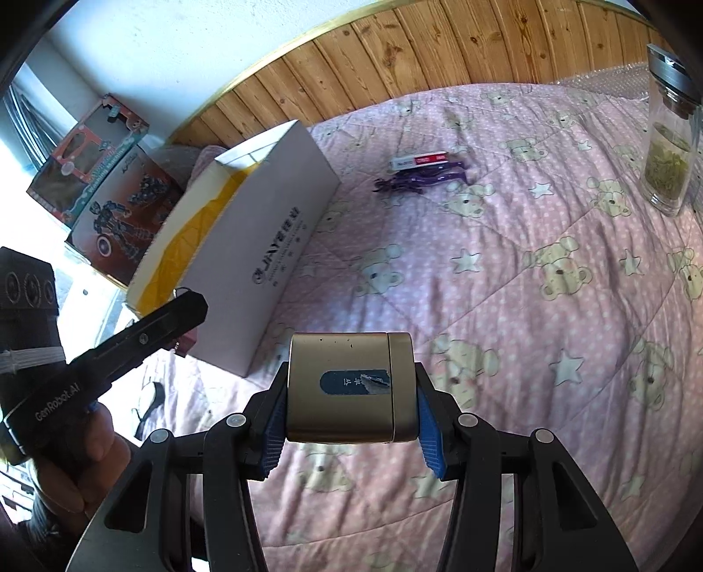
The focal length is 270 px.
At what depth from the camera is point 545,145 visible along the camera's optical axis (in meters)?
0.240

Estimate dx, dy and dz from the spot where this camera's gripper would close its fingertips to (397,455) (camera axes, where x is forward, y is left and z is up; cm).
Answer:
(4.6, -3.3, -8.1)

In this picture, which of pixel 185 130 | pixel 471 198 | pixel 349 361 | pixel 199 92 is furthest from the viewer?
pixel 185 130

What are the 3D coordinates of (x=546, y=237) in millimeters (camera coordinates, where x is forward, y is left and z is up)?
(196, -179, 55)

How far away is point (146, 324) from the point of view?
0.339 ft

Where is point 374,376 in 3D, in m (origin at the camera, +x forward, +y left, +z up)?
(0.101, -0.009, -0.030)

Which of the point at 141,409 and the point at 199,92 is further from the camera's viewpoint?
the point at 199,92

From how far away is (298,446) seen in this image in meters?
0.212

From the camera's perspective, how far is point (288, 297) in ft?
1.017

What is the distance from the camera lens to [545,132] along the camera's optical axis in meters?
0.249

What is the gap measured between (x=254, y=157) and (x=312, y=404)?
0.418 meters

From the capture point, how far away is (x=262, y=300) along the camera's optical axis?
0.292m

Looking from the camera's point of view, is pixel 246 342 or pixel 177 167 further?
pixel 177 167

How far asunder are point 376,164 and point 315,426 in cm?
36.9

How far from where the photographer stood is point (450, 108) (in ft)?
1.179

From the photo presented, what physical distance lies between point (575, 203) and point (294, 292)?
32.9 cm

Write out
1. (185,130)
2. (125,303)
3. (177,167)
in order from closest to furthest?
(125,303), (185,130), (177,167)

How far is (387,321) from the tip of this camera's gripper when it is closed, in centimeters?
11.3

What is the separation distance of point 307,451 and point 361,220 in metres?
0.256

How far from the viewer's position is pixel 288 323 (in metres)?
0.290

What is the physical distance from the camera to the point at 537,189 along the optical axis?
0.222 meters

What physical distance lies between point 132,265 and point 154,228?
16.1cm

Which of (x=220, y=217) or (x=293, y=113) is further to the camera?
(x=293, y=113)

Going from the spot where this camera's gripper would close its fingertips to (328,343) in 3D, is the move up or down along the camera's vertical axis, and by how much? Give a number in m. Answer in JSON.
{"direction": "up", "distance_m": 0.018}

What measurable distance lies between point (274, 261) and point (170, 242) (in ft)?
0.758

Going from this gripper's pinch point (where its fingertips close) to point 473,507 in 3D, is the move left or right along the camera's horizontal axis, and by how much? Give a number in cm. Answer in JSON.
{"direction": "right", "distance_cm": 2.7}

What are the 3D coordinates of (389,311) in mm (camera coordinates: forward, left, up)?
(241, -34, -12)
